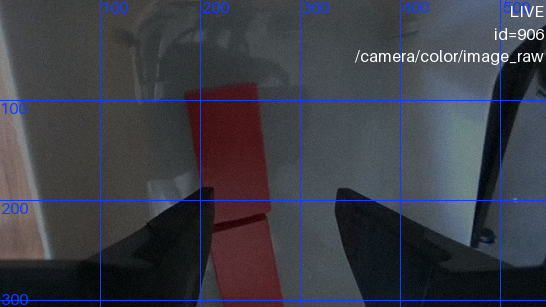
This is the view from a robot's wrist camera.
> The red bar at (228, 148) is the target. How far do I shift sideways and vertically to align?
Translate 0.8 inches left and 0.4 inches up.
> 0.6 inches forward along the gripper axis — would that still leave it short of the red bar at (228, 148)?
yes
